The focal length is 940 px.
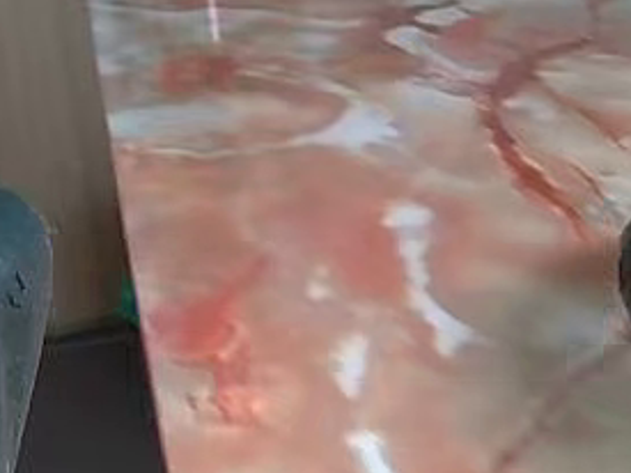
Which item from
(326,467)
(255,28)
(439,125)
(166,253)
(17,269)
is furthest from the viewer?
(255,28)

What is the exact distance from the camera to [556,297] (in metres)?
0.267

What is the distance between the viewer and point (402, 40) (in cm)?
44.5

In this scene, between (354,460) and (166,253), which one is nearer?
(354,460)

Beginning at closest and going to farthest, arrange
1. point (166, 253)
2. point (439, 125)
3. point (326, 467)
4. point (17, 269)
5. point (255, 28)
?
point (17, 269) < point (326, 467) < point (166, 253) < point (439, 125) < point (255, 28)

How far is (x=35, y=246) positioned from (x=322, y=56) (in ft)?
1.137

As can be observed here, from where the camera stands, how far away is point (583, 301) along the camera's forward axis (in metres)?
0.266

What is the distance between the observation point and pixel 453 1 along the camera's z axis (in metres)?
0.495

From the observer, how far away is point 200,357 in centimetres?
24.5

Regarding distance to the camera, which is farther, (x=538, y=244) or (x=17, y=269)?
(x=538, y=244)

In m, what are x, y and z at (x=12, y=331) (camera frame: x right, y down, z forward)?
(-0.028, 0.009, 0.087)

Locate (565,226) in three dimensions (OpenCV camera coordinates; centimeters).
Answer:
(8.0, -0.4, 30.0)

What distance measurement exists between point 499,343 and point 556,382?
0.064ft

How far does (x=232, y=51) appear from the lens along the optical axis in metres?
0.435

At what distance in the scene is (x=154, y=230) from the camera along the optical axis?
0.978 feet

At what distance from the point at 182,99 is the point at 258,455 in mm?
208

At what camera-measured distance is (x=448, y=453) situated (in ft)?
0.709

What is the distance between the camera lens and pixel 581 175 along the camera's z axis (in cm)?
32.8

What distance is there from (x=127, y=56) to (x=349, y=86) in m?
0.109

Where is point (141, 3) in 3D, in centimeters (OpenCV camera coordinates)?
(-9.4, -12.6, 49.8)

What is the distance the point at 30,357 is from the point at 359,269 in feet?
0.623

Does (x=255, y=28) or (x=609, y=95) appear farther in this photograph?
(x=255, y=28)

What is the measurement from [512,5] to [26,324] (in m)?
0.436
